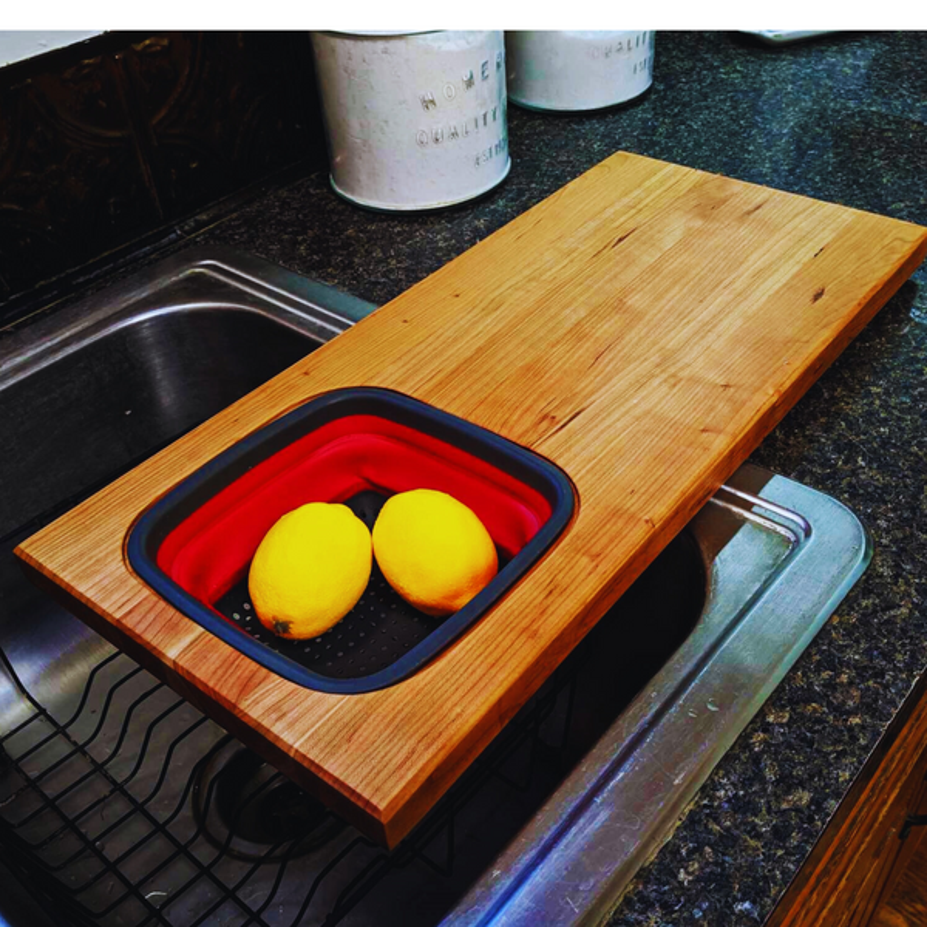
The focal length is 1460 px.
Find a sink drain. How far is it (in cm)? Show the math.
Pixel: (257, 808)
Endpoints: (196, 774), (323, 844)
Span in pixels = sqrt((323 - 196)^2 + (844 - 774)^2) = 145 px
True span ≈ 10.1 cm
Distance from the camera = focal length * true span / span in pixels = 1460 * 10.1 / 145 = 101.7 cm
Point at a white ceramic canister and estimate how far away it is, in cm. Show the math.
Pixel: (413, 115)
Endpoints: (319, 84), (507, 146)
Span in pixels = sqrt((507 - 319)^2 + (146 - 84)^2) = 198 px
True span ≈ 15.6 cm
Distance from the camera = focal length * true span / span in pixels = 1460 * 15.6 / 198 = 115.0 cm
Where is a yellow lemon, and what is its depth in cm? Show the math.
Pixel: (309, 570)
Endpoints: (272, 631), (349, 509)
Span in pixels = sqrt((349 - 272)^2 + (631 - 509)^2) = 144 px
True span ≈ 8.6 cm
Distance from the camera = focal length * true span / span in pixels = 1460 * 8.6 / 144 = 87.2 cm
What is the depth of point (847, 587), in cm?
89.9
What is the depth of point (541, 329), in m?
0.988
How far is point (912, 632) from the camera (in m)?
0.882
